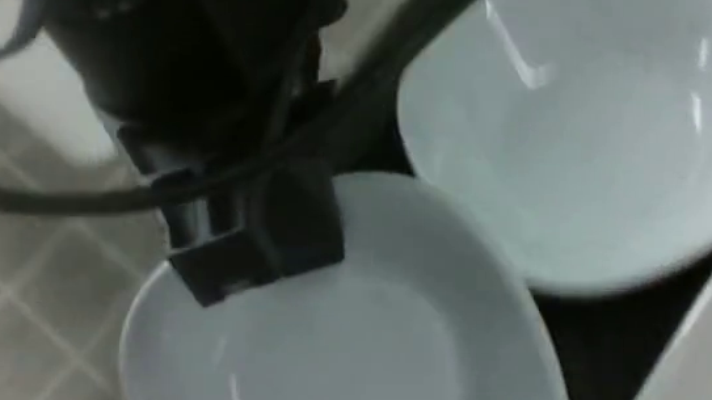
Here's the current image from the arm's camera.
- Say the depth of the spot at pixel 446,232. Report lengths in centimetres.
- Around 36.0 centimetres.
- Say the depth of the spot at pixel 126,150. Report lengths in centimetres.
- Around 29.2 centimetres.
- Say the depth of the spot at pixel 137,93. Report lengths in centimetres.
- Around 27.7 centimetres.
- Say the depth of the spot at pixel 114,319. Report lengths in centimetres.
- Around 45.7 centimetres.
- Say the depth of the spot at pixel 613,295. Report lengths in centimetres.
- Around 40.7 centimetres.
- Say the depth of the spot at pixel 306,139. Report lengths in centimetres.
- Around 28.7 centimetres.
